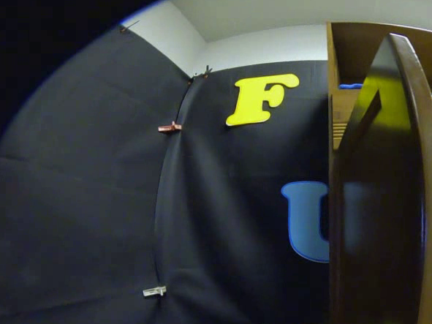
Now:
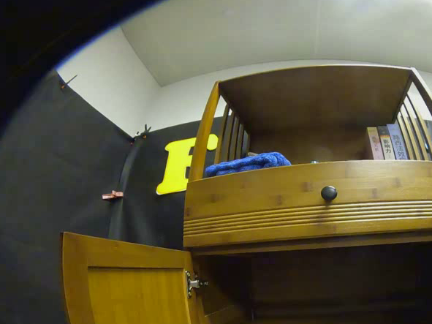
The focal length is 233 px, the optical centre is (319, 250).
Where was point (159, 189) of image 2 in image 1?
[230, 121]
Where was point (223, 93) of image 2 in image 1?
[333, 34]
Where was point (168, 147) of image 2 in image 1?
[239, 83]
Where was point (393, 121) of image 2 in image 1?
out of view
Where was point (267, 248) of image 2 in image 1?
out of view
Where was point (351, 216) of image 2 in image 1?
out of view
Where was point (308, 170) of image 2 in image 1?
out of view
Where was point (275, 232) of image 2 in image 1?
out of view
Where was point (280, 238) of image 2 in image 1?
out of view
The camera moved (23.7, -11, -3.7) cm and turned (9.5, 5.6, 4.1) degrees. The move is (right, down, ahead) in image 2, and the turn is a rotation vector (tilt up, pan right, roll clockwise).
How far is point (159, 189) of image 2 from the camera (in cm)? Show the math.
Match in image 1: (230, 121)
Lens distortion: too large to triangulate
Estimated depth ≈ 80.3 cm
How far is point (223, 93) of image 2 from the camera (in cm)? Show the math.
Match in image 1: (333, 34)
Lens distortion: too large to triangulate
Estimated depth ≈ 51.5 cm
